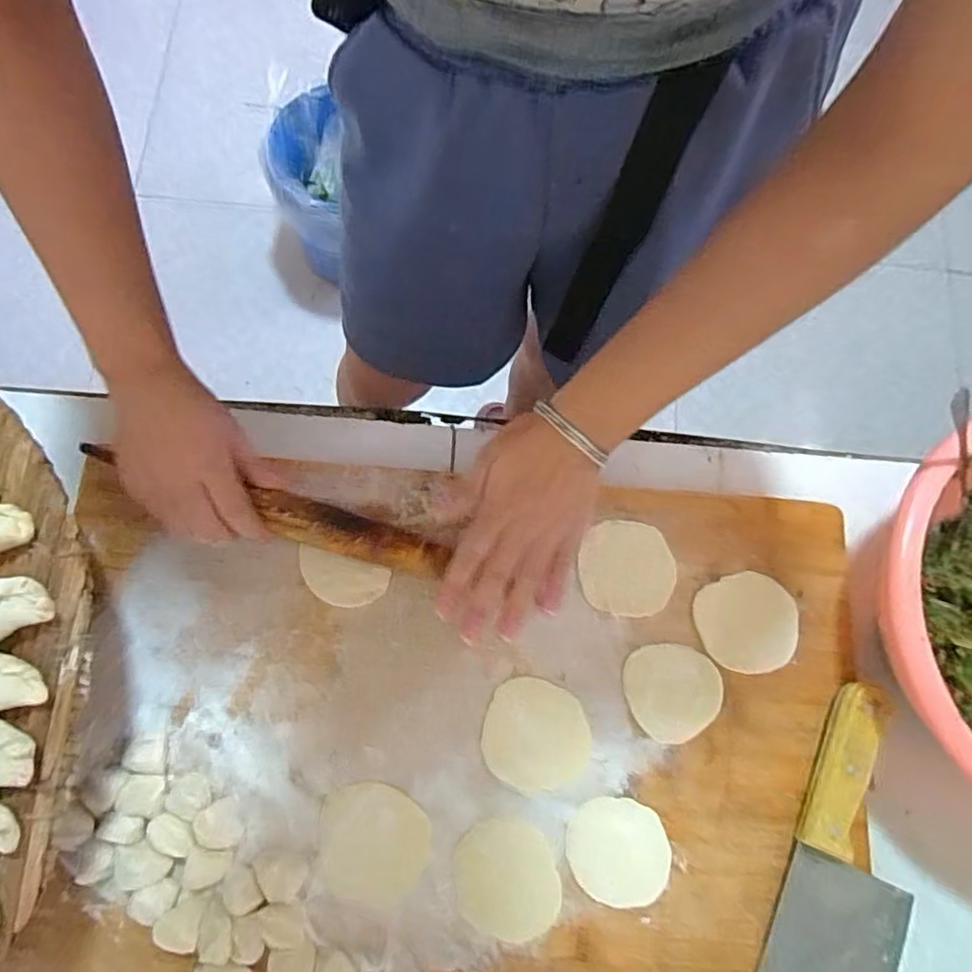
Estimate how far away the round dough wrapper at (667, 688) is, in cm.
41.9
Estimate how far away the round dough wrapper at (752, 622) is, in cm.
43.1
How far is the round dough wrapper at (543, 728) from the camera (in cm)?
41.5
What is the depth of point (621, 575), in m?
0.436
